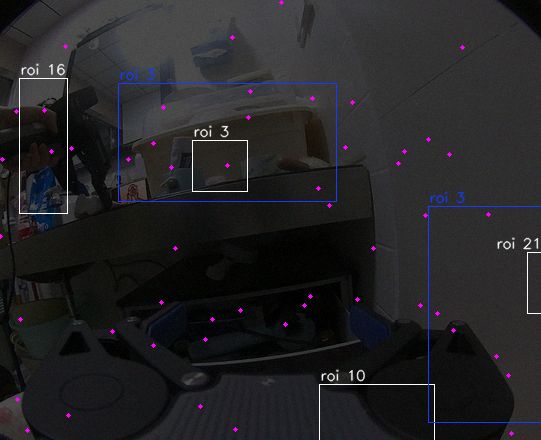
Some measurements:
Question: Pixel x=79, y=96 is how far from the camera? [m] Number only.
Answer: 0.208

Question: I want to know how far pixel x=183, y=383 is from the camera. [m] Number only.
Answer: 0.054

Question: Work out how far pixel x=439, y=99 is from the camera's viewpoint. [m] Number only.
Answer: 0.134

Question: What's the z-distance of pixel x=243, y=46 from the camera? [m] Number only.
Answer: 0.689

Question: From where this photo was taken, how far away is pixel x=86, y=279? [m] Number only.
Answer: 0.838

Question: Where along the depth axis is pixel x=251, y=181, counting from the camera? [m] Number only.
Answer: 0.246

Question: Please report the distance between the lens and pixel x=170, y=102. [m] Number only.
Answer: 0.627

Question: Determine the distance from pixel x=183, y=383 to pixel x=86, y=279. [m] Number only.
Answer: 1.087

